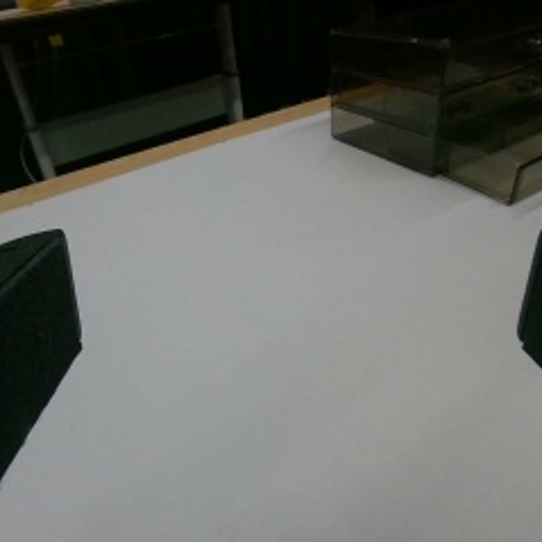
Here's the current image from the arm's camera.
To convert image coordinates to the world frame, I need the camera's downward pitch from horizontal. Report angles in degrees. 35 degrees
